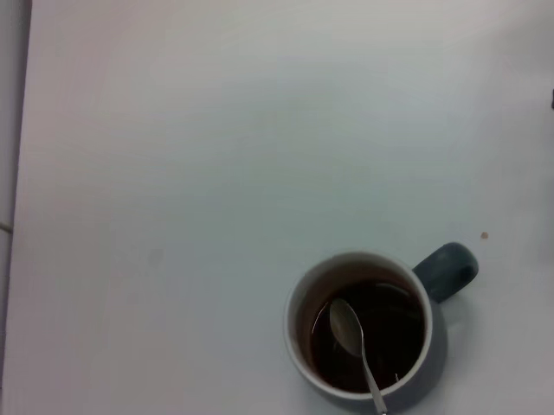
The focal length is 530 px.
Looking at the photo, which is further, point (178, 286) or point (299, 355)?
point (178, 286)

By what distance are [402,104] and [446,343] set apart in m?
0.19

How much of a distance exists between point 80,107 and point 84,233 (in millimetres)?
134

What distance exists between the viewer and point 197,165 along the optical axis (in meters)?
0.45

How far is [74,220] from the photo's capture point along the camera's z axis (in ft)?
1.53

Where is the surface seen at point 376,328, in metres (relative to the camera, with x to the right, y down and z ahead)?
(0.069, 0.077, 0.344)

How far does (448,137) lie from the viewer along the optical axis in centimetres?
39.3

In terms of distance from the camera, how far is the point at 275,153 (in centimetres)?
43.2

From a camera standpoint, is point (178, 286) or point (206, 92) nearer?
point (178, 286)

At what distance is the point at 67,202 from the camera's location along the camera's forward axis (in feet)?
1.57

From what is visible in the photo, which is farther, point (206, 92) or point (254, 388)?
point (206, 92)

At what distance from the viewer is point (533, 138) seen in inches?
14.73

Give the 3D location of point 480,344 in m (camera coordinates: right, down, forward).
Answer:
(0.131, 0.085, 0.333)

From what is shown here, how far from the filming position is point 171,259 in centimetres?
42.5

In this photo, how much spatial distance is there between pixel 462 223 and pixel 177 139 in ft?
0.82

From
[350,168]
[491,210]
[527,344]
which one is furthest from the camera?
[350,168]

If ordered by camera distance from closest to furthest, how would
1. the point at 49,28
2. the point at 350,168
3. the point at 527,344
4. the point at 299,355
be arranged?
the point at 299,355 → the point at 527,344 → the point at 350,168 → the point at 49,28

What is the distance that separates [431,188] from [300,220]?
9.8 cm

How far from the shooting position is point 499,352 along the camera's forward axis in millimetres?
329

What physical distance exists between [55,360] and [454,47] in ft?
1.31

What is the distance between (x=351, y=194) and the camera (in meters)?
0.40

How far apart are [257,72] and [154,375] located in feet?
0.88

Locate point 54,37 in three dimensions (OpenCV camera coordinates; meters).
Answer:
(-0.229, -0.183, 0.565)
